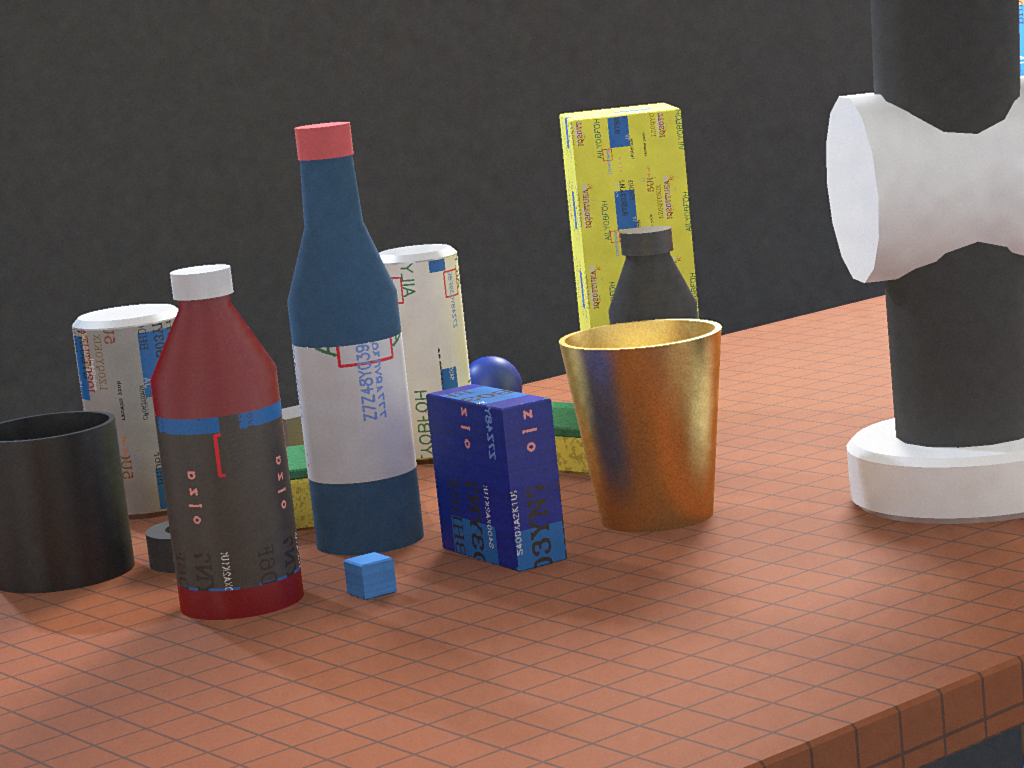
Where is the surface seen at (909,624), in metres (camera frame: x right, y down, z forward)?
(0.177, 0.107, 1.044)

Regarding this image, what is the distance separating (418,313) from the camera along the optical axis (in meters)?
1.459

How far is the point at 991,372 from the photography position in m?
1.213

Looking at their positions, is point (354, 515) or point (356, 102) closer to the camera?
point (354, 515)

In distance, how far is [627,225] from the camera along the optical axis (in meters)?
1.470

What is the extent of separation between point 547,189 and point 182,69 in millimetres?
394

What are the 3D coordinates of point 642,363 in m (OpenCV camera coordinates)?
(0.068, -0.011, 1.225)

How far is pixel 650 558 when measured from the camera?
3.938 ft

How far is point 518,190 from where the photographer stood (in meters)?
2.113

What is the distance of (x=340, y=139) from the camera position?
1.247 metres

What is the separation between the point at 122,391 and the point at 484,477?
28.7 cm

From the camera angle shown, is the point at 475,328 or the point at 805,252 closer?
the point at 475,328

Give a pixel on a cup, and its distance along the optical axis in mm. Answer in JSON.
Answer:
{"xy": [648, 419], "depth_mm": 1234}

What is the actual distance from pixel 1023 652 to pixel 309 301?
1.459 ft

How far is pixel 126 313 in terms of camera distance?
141.1 centimetres

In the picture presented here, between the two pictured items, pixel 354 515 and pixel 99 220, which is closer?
pixel 354 515

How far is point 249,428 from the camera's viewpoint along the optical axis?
1155 mm

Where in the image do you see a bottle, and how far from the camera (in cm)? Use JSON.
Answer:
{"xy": [223, 457], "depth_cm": 115.2}

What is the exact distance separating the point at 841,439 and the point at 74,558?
0.473 metres
